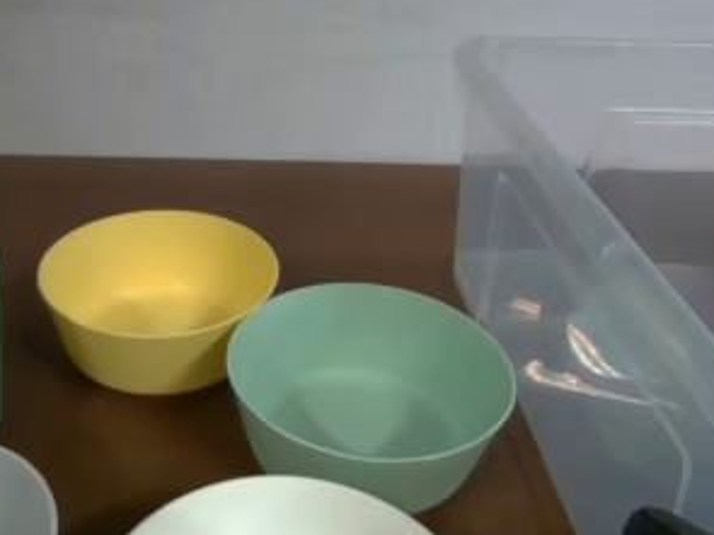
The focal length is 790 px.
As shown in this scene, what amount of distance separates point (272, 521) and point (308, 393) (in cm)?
11.8

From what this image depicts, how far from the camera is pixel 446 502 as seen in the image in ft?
1.104

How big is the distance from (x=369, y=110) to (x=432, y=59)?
0.059 m

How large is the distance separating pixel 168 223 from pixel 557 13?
1.105 ft

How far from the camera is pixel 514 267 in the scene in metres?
0.369

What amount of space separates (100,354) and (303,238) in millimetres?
203

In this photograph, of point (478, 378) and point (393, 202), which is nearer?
point (478, 378)

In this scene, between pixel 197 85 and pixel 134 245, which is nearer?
pixel 134 245

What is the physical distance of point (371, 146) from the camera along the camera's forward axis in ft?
2.064

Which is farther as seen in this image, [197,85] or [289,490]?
[197,85]

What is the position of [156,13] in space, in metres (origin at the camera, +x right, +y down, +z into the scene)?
(-0.147, -0.185, 0.559)

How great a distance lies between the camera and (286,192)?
578 millimetres

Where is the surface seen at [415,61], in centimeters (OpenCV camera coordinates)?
(4.1, -15.3, 59.8)

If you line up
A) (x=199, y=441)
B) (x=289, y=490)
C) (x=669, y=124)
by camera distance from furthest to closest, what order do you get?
(x=669, y=124) > (x=199, y=441) > (x=289, y=490)

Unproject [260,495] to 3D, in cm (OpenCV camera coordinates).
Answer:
(-3.4, 7.8, 26.5)

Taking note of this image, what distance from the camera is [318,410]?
0.376 metres

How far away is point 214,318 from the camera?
1.399ft

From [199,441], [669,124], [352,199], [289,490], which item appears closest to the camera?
[289,490]

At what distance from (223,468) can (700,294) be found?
315 mm

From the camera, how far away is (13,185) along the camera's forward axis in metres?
0.555

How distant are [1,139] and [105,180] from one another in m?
0.102

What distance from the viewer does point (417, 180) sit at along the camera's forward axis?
613 mm

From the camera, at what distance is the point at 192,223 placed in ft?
1.416
